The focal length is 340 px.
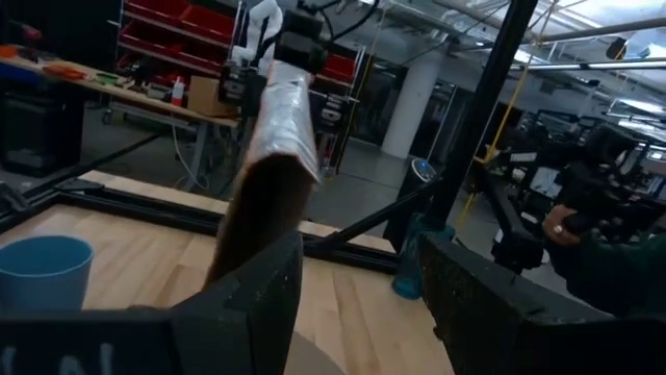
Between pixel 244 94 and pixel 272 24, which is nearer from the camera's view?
pixel 244 94

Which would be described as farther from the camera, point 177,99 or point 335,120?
point 177,99

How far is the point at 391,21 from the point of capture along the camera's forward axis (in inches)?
199.49

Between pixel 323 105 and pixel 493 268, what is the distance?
1.305 feet

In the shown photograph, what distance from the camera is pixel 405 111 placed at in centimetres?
533.2

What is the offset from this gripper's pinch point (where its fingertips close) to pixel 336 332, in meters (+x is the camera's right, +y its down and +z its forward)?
(-0.008, 0.204, 0.420)

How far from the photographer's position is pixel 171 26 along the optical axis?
3892 millimetres

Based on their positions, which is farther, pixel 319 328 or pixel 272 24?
pixel 272 24

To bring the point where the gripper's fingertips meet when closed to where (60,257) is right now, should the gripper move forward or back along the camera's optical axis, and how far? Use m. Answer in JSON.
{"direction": "forward", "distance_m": 0.269}

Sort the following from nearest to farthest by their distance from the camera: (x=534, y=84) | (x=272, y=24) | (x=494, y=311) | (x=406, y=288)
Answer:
1. (x=494, y=311)
2. (x=406, y=288)
3. (x=272, y=24)
4. (x=534, y=84)

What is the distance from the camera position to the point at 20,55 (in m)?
2.66

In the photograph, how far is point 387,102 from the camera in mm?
5315

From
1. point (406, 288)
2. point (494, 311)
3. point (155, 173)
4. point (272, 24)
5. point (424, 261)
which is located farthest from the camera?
point (155, 173)

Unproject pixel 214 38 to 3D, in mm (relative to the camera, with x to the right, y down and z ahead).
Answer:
(-1430, -1816, 3977)

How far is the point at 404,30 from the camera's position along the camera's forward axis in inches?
200.78

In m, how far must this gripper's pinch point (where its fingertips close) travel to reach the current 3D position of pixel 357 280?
0.62

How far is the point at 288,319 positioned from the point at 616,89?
6203mm

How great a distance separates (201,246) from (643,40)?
203.95 inches

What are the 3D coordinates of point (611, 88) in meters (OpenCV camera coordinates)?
(3.867, -1.443, 4.669)

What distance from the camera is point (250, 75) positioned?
0.44m

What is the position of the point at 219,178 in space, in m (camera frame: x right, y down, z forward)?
(-1.169, -0.125, 3.388)

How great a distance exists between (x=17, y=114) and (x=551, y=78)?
603.6 cm

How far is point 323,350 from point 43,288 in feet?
1.11

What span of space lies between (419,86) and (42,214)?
5.27 metres

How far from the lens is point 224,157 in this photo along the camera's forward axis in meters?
3.45

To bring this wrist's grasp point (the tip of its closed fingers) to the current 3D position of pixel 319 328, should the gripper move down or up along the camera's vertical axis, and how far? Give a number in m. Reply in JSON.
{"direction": "down", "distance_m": 0.197}

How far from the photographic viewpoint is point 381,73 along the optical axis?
5.19 metres
